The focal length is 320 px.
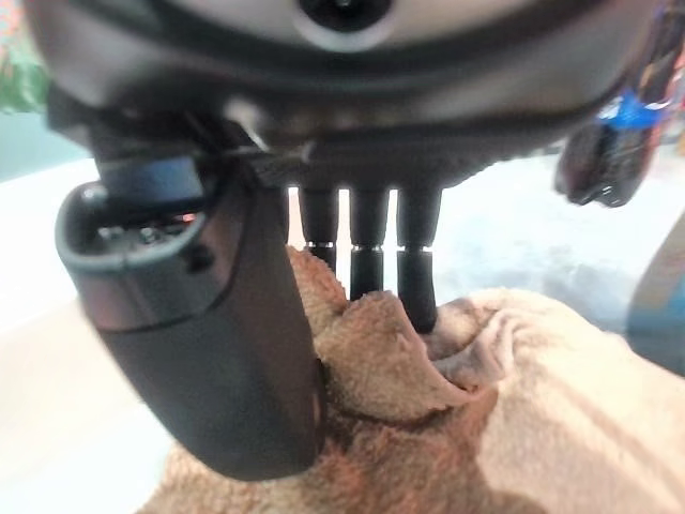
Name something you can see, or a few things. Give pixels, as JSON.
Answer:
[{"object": "cloth", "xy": [513, 407]}]

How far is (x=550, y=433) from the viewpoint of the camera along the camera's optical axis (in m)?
0.11

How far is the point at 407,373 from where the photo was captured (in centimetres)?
9.7

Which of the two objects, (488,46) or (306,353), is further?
(306,353)

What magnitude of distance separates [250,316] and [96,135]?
0.04m

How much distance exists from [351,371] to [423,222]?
63 mm

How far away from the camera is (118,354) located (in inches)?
2.39

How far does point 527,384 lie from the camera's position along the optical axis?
119mm

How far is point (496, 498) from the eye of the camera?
0.342 feet

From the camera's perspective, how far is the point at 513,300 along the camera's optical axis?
0.14 m

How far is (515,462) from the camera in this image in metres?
0.11

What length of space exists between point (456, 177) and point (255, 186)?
1.74 inches

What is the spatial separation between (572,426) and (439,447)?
46mm

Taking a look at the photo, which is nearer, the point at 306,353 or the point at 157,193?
the point at 157,193

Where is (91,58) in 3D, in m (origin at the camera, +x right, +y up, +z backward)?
(-0.034, 0.028, -0.044)

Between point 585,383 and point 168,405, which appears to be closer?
point 168,405

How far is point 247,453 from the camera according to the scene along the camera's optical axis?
0.08 meters

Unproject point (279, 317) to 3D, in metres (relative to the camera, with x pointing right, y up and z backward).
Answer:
(-0.014, -0.011, -0.073)
